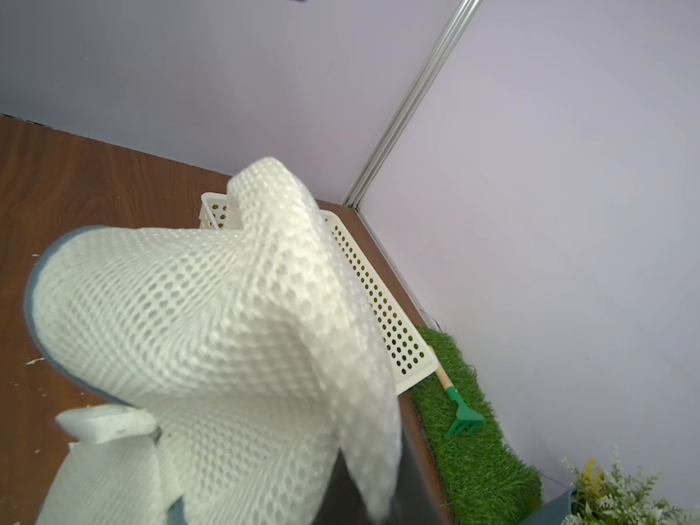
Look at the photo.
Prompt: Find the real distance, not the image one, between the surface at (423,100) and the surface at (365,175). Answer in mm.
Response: ~238 mm

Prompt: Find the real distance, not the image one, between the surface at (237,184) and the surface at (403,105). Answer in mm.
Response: ~800 mm

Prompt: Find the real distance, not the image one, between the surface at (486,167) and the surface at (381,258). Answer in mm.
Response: ~331 mm

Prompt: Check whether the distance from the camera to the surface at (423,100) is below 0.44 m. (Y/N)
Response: N.

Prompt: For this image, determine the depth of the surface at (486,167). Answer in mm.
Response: 611 mm.

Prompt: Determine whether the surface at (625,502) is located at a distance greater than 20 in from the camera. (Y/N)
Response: N.

